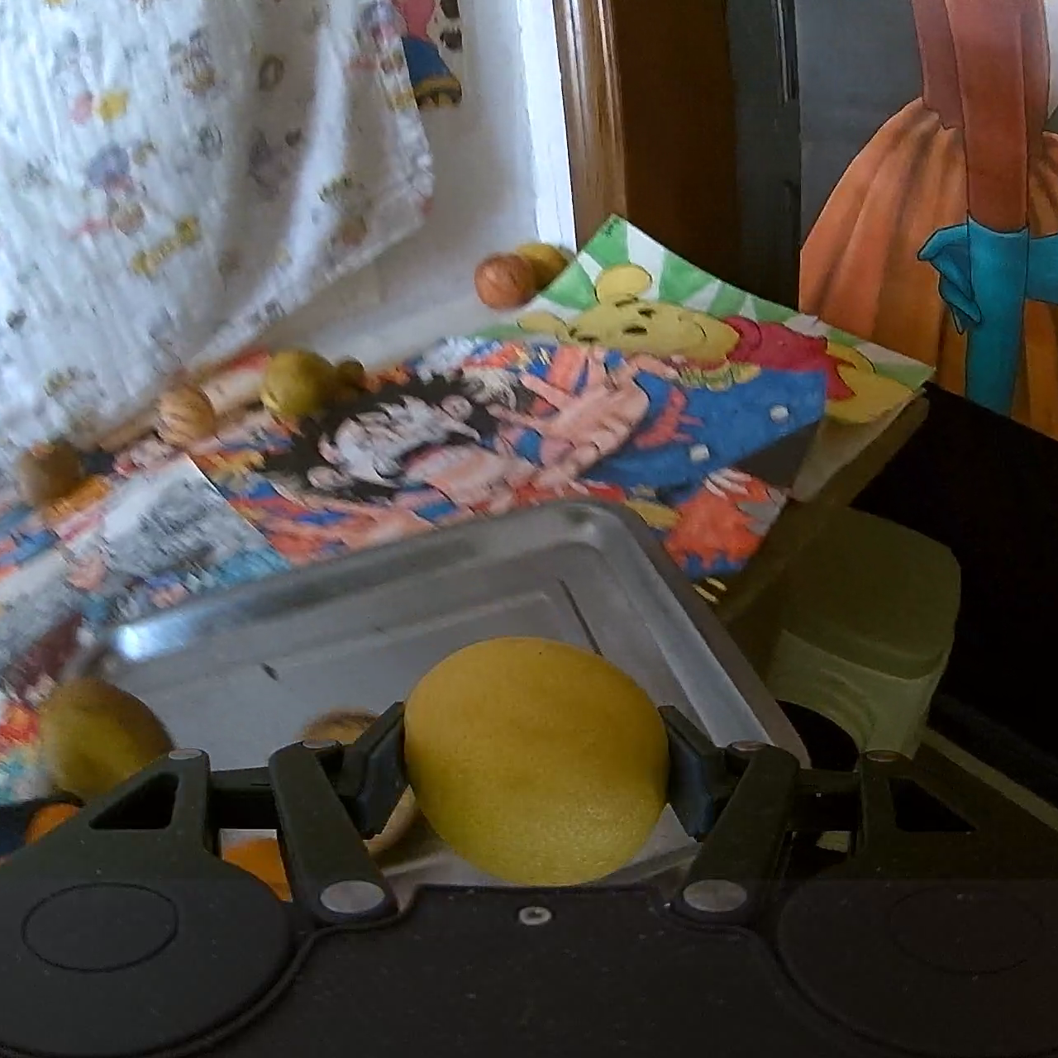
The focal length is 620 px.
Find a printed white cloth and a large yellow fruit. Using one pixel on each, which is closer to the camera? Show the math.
Printed white cloth: at (103, 192), depth ≈ 34.0 cm
Large yellow fruit: at (535, 751), depth ≈ 10.6 cm
Compare the depths: 10.6 < 34.0
Closer: large yellow fruit
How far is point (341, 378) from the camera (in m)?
0.483
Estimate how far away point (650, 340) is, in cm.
51.8
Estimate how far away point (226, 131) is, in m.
0.378
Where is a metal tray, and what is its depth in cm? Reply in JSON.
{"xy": [236, 669], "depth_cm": 26.4}
